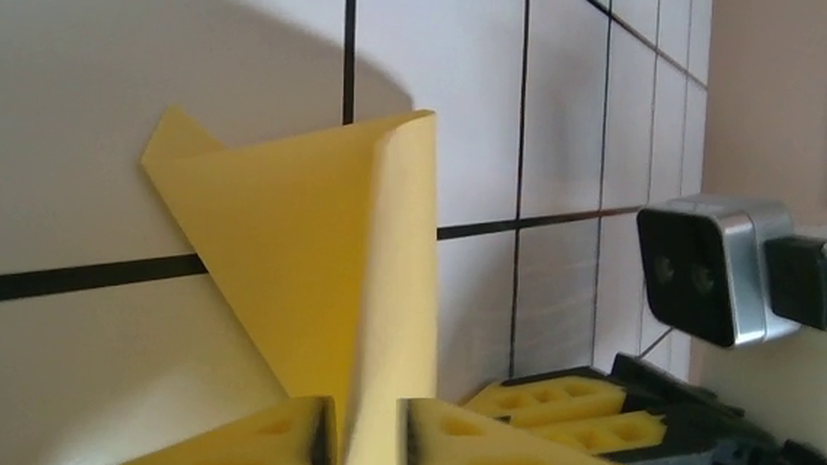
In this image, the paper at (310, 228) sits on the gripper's left.
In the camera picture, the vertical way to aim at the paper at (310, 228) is up.
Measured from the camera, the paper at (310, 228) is 11 cm away.
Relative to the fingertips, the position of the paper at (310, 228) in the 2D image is higher.
